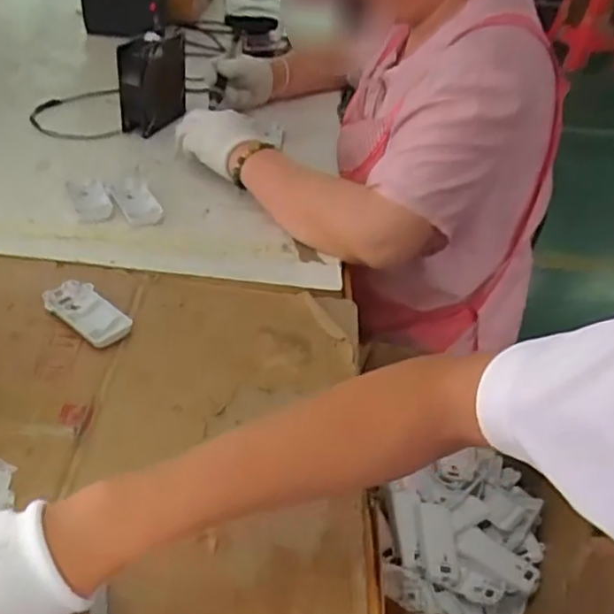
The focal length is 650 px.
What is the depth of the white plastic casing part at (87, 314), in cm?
64.5
